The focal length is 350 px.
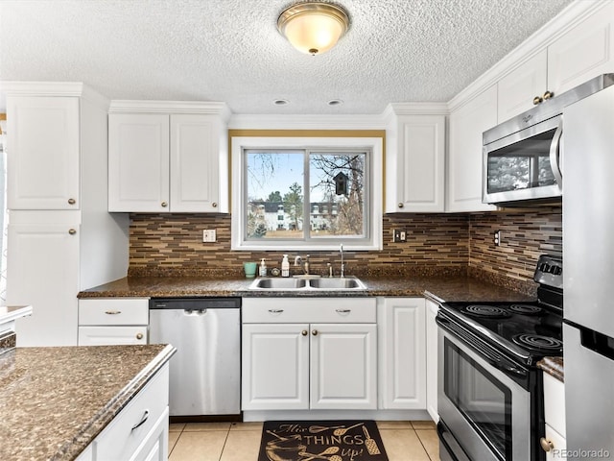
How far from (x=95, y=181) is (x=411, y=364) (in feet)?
8.18

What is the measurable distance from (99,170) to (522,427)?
110 inches

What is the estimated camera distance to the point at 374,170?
298cm

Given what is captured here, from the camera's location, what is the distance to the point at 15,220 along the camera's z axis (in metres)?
2.27

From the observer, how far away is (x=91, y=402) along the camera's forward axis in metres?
0.82

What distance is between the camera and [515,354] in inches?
48.4

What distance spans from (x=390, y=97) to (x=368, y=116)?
411mm

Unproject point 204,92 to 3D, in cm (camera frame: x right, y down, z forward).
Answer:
(-70, -94, 240)

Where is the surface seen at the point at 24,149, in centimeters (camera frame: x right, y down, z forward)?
(-183, -52, 228)

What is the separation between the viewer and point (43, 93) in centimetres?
226

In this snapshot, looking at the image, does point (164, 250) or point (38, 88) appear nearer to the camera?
point (38, 88)

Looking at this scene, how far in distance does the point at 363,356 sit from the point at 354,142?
1695 millimetres

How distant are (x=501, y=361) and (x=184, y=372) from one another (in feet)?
6.07

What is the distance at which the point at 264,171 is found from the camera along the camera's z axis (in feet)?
10.1

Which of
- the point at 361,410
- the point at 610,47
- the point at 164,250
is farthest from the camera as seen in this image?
the point at 164,250

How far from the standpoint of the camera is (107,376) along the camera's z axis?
968 millimetres

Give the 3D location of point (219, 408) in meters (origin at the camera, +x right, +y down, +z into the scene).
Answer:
(-0.57, 1.16, 2.30)

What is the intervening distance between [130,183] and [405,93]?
2.08 metres

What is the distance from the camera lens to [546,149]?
1410 mm

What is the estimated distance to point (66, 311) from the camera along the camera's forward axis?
2260 mm

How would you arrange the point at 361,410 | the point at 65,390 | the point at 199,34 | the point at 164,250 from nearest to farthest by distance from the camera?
the point at 65,390 → the point at 199,34 → the point at 361,410 → the point at 164,250

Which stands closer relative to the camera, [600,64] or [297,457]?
[600,64]
